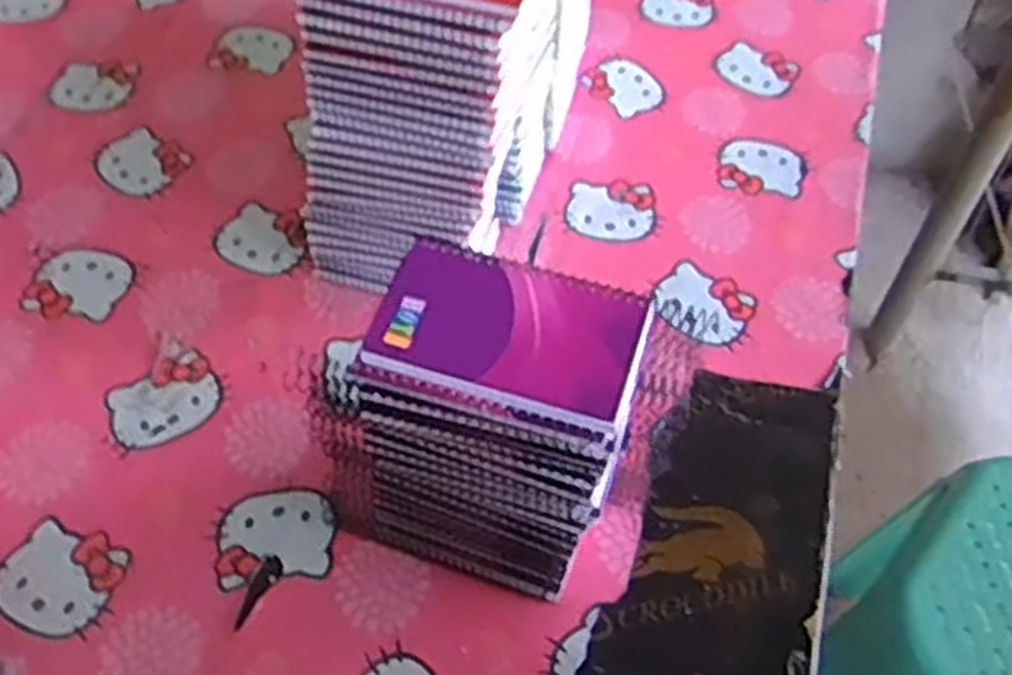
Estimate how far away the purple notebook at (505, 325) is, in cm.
49.2
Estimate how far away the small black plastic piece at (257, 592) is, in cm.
63.8
